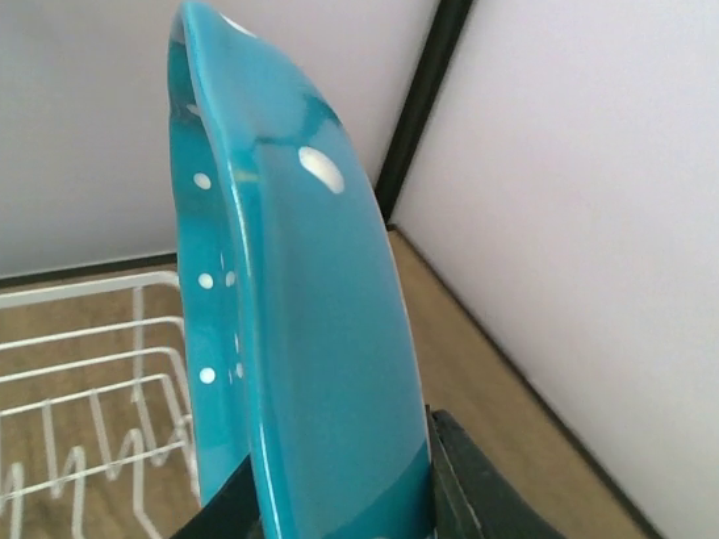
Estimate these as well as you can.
For this photo, is the spot at 621,96 or the spot at 511,30 closer to the camera?
(1) the spot at 621,96
(2) the spot at 511,30
1

How far from the camera would you say the spot at 521,333 is?
(1) 92.3 centimetres
(2) 55.4 centimetres
2

Would you say the spot at 573,125 is behind the spot at 481,335, depth-wise, from the camera's view?
(1) Yes
(2) No
2

Depth order question: does the spot at 573,534 come after the spot at 431,491 going away from the camera?
(1) Yes
(2) No
1

What's the length of the vector from the spot at 431,491 to the spot at 573,534?
(1) 23.5 centimetres
(2) 42.3 centimetres
(3) 76.3 centimetres
(4) 13.0 centimetres
2

